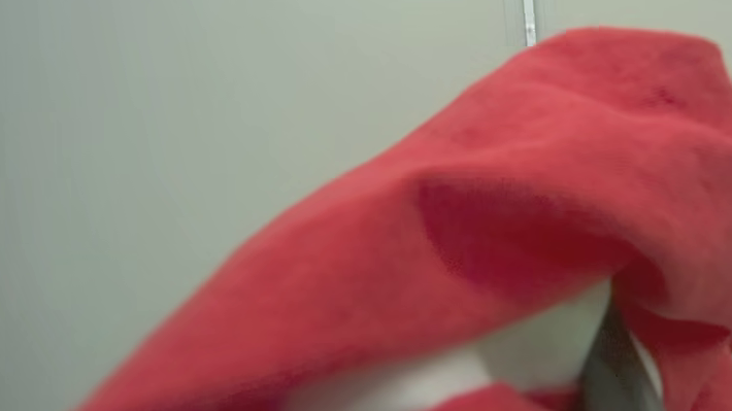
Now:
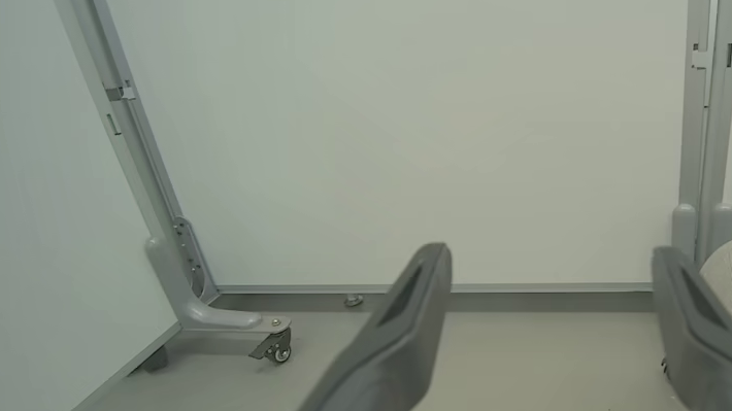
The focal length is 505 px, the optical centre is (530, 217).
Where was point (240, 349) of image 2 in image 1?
out of view
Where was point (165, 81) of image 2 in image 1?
out of view
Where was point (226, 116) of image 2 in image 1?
[64, 347]
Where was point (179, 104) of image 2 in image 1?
[12, 336]
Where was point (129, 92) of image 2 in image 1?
out of view
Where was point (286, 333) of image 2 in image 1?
out of view
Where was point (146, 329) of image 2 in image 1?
out of view
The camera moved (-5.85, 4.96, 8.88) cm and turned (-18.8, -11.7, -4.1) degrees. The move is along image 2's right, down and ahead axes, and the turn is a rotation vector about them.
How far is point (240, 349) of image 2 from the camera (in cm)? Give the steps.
In image 1: out of view, so can't triangulate
Depth by eye ≈ 94.6 cm
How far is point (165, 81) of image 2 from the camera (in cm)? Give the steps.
In image 1: out of view, so can't triangulate
Depth by eye ≈ 86.9 cm
